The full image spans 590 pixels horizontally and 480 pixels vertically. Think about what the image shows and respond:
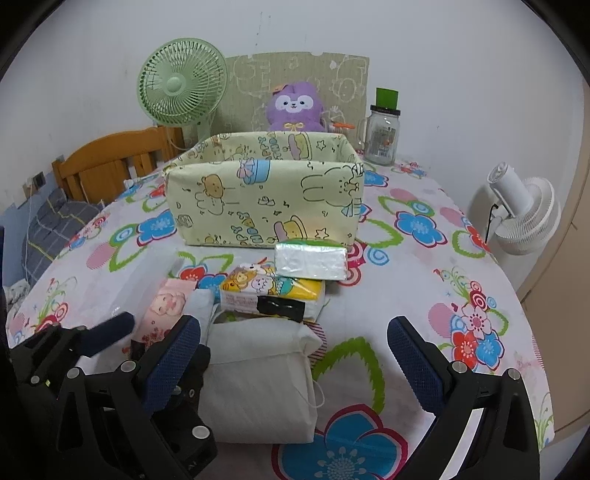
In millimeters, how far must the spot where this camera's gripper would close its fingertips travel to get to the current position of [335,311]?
68

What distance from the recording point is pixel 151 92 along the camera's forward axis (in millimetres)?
333

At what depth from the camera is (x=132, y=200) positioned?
370mm

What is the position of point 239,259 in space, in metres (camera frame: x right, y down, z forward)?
(-0.057, 0.007, 0.236)

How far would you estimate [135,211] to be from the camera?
332 mm

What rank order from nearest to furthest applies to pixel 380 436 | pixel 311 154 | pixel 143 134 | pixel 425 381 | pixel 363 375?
1. pixel 425 381
2. pixel 380 436
3. pixel 363 375
4. pixel 311 154
5. pixel 143 134

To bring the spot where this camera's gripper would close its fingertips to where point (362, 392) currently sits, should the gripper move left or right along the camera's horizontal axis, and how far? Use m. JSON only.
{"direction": "right", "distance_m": 0.047}

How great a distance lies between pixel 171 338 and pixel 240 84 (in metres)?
0.67

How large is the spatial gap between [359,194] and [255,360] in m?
0.16

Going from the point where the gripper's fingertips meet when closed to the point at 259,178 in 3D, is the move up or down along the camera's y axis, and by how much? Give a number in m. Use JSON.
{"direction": "up", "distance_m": 0.100}

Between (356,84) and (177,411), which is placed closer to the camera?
(177,411)

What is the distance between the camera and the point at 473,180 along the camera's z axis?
1.864 ft

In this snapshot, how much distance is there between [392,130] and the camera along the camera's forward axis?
0.42m

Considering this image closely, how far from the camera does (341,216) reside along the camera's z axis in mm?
211

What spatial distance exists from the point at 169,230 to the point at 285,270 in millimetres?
212

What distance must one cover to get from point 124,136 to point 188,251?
2.376ft

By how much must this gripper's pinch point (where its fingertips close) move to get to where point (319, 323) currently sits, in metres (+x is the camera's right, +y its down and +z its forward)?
(0.020, 0.021, 0.049)

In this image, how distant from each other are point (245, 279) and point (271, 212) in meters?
0.08

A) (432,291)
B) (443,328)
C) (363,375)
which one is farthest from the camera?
(432,291)

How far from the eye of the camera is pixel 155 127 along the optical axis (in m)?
0.56

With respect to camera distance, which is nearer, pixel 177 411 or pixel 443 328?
pixel 177 411

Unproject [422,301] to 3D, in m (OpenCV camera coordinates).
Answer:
(0.123, 0.047, 0.189)

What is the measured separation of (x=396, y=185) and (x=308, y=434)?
0.42m

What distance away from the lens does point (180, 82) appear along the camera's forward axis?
1.058 feet

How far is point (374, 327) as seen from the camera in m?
0.17

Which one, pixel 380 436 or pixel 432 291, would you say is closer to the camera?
pixel 380 436

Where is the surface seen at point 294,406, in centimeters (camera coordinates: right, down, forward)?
(0.1, 8.7, 10.8)
